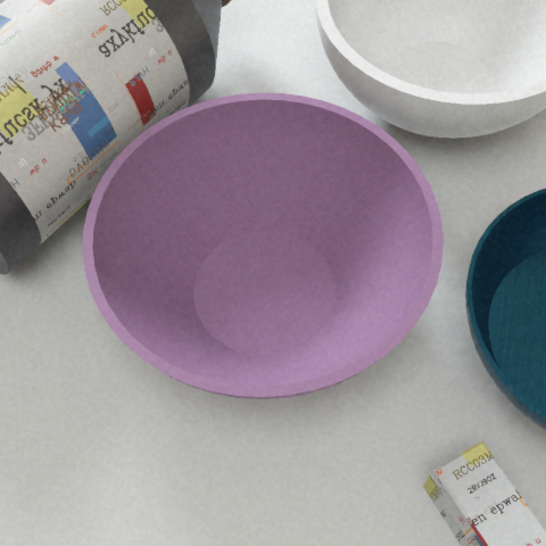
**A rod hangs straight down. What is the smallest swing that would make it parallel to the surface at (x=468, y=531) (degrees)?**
1

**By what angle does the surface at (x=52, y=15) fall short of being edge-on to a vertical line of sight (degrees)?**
84

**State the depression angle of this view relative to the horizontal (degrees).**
60

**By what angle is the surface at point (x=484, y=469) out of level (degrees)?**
0

